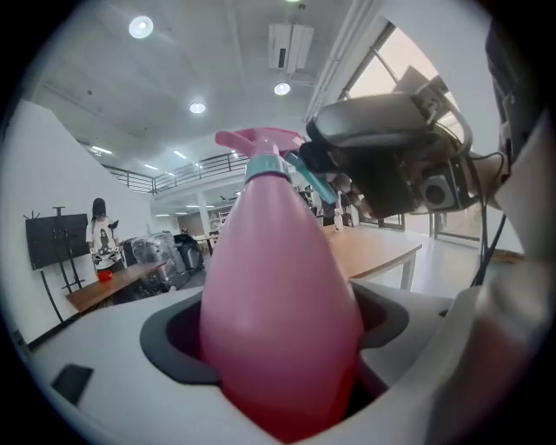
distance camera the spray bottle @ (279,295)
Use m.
0.043 m
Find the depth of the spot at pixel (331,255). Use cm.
5.5 cm
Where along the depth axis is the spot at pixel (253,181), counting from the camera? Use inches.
3.1 in
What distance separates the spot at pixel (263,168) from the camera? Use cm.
8.4 cm
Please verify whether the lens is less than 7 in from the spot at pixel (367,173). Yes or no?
Yes
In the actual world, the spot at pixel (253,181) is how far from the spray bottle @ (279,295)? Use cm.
6.5 cm
